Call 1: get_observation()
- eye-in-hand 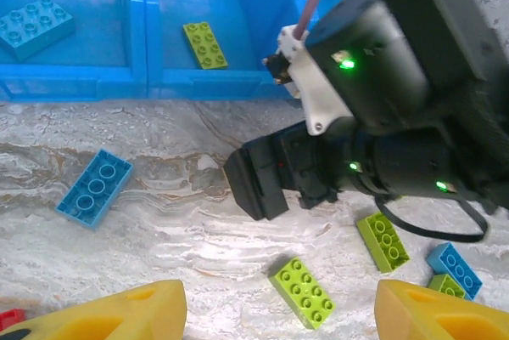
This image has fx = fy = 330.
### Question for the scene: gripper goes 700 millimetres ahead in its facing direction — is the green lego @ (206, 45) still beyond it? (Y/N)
N

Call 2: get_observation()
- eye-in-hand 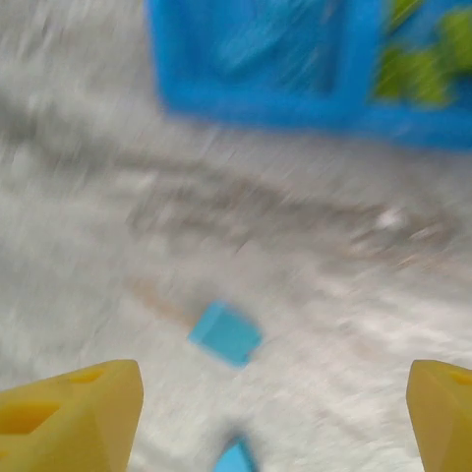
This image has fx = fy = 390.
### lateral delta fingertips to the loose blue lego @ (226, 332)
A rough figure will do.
Left: 32 millimetres

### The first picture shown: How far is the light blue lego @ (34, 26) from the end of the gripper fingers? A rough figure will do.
357 millimetres

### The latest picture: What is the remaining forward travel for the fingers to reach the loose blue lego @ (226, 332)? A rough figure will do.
147 millimetres

